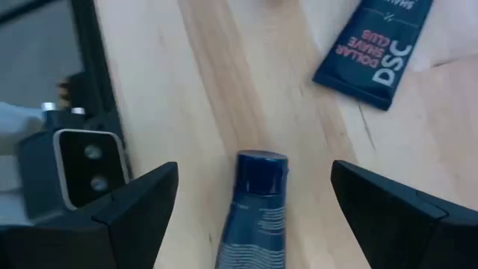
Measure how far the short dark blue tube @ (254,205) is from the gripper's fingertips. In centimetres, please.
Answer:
2.1
